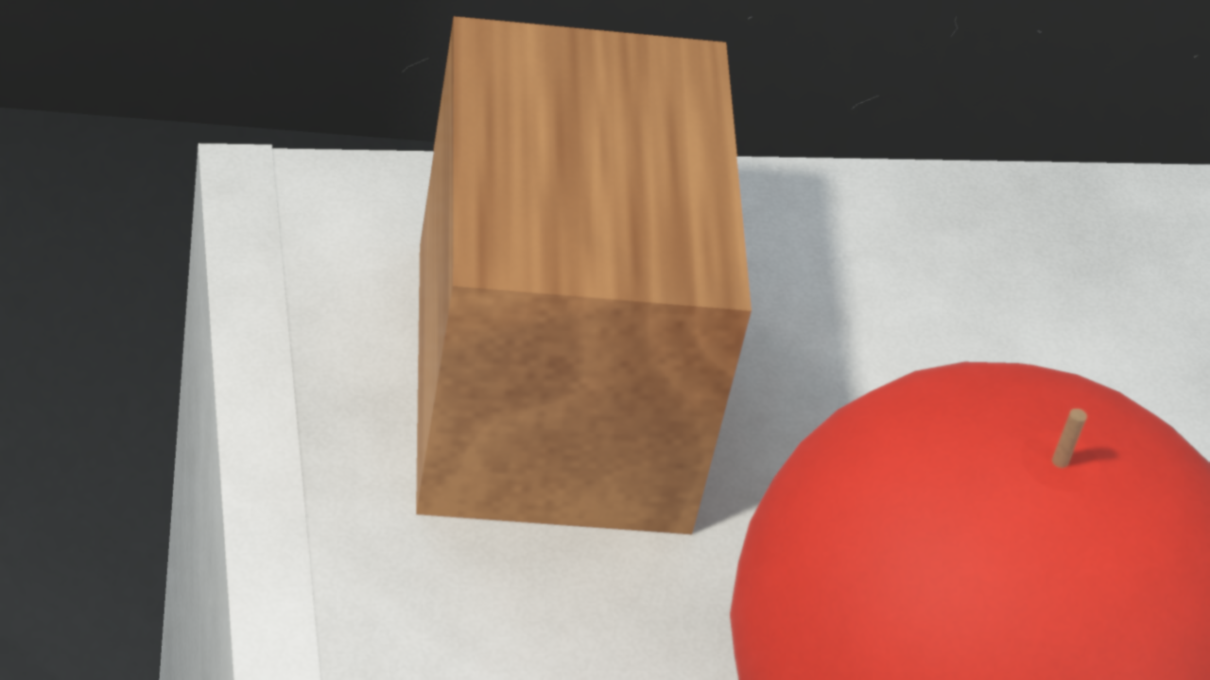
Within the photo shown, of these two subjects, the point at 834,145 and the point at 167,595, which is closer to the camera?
the point at 167,595

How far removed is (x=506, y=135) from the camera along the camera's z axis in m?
0.501

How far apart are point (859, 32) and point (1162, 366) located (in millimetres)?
337

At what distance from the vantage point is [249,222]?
21.95 inches

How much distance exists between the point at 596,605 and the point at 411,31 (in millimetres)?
403

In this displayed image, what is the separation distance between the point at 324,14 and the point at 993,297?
35.0 cm

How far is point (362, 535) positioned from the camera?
1.671ft

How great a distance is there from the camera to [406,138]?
2.991 ft

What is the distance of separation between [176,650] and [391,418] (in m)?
0.125

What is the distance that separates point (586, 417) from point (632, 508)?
2.5cm

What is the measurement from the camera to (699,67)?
1.711 feet

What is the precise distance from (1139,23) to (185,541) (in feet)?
1.326

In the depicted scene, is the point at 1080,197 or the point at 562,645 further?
the point at 1080,197

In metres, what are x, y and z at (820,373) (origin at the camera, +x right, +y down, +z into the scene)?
(0.040, 0.006, 0.553)

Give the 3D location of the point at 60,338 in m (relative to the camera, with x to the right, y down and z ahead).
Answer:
(-0.153, 0.000, 0.833)

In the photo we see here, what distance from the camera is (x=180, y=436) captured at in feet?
2.035

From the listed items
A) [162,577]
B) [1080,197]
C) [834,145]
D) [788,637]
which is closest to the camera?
[788,637]

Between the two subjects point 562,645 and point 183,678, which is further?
point 183,678

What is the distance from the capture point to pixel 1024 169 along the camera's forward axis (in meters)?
0.603

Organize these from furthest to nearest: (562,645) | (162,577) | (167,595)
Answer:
(162,577) → (167,595) → (562,645)

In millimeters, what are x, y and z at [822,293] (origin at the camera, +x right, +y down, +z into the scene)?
(42, -9, 568)

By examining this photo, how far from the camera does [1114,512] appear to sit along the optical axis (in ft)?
1.427

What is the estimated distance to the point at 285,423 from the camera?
0.524 meters
